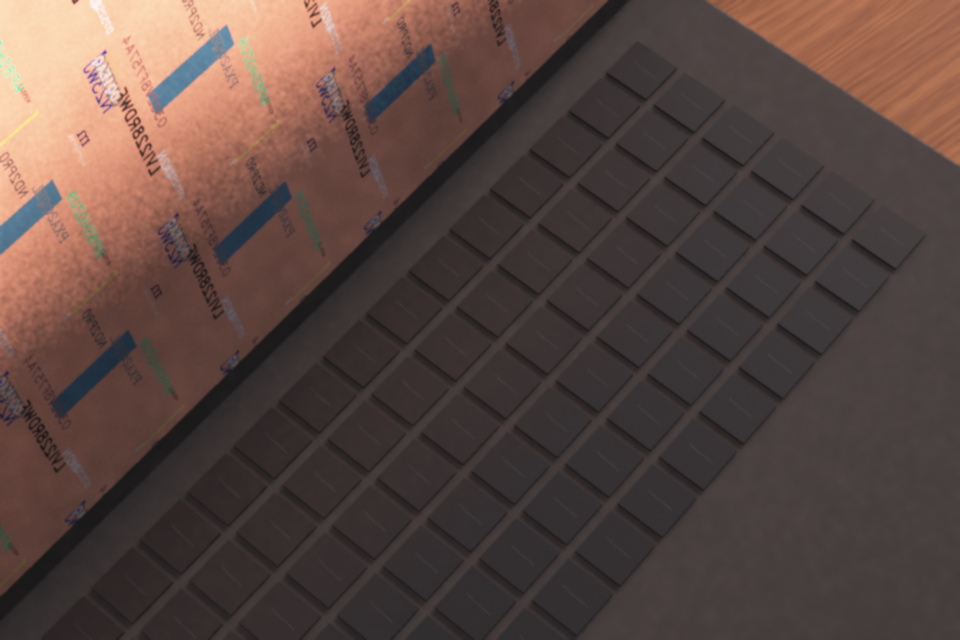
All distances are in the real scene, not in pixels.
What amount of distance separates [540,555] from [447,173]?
0.420 ft

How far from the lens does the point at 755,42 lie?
2.209 ft

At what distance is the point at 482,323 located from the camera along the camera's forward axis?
0.62 meters

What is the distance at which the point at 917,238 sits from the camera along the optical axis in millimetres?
637

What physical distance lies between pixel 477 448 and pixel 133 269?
0.376 ft

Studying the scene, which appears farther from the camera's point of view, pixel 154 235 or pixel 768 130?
pixel 768 130

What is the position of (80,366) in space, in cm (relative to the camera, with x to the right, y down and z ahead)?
(-10.5, 1.2, 55.4)

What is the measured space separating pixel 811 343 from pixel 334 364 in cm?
14.0

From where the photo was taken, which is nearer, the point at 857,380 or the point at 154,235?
the point at 154,235

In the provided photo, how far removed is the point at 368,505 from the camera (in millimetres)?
594

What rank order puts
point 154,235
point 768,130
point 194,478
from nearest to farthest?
point 154,235 < point 194,478 < point 768,130

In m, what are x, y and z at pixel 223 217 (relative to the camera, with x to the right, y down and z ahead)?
(-0.070, -0.028, 0.572)

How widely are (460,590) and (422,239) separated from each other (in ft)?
0.38

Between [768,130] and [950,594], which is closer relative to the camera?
[950,594]

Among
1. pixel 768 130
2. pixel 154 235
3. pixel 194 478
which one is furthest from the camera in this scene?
pixel 768 130

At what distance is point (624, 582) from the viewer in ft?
1.92

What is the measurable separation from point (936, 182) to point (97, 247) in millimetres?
263

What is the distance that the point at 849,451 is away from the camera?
23.78 inches

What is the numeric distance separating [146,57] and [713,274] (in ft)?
0.64

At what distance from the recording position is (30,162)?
0.51 m

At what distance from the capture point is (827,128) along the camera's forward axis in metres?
0.66

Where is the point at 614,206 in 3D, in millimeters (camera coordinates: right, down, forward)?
(41, -35, 642)

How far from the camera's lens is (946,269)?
2.077 ft
